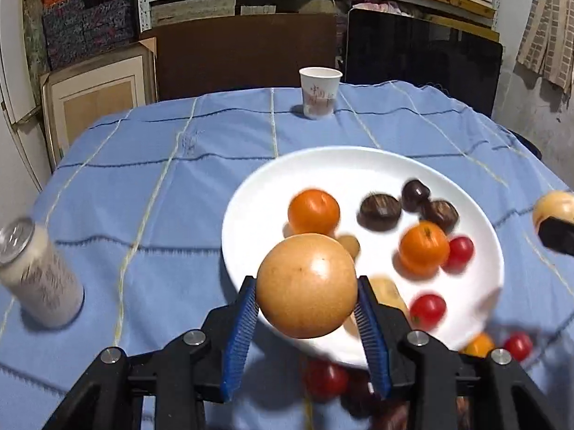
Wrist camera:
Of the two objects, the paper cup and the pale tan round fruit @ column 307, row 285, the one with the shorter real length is the pale tan round fruit.
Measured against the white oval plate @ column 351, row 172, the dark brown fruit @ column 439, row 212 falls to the right in the image.
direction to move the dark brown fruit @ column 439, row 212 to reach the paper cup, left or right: left
